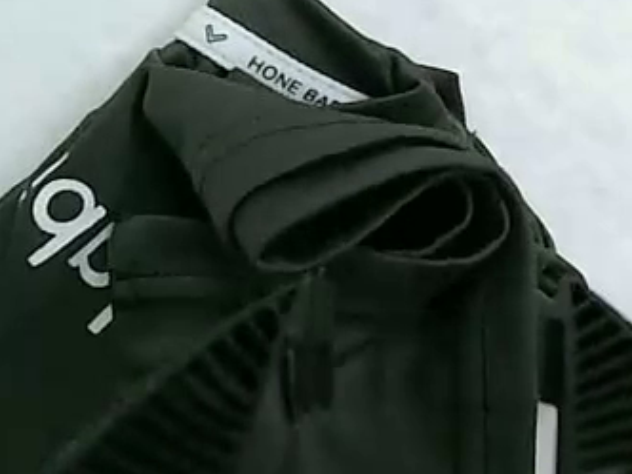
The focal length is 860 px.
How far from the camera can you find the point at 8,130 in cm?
22.0

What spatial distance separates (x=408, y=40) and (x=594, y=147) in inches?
2.09

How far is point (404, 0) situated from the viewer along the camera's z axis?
0.21 meters

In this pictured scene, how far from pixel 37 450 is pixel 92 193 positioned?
58 millimetres

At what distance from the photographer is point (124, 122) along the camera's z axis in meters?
0.19

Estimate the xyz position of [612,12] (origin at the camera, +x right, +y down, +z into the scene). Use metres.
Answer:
(0.072, -0.055, 0.204)

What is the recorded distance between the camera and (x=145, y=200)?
18.9 cm

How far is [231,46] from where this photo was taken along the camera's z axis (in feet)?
0.62

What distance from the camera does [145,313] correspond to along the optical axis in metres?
0.19

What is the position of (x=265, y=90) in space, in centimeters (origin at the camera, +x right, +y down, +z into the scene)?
(-1.1, -3.1, 18.4)

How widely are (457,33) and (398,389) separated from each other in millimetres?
88

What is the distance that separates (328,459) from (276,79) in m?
0.08

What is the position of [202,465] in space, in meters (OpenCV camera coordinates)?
(-0.012, 0.024, 0.094)

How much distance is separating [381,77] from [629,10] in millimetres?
67

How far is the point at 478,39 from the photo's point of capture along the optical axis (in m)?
0.21

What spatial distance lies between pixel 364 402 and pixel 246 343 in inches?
2.82

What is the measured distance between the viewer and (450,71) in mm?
208

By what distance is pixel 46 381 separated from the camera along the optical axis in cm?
19.5
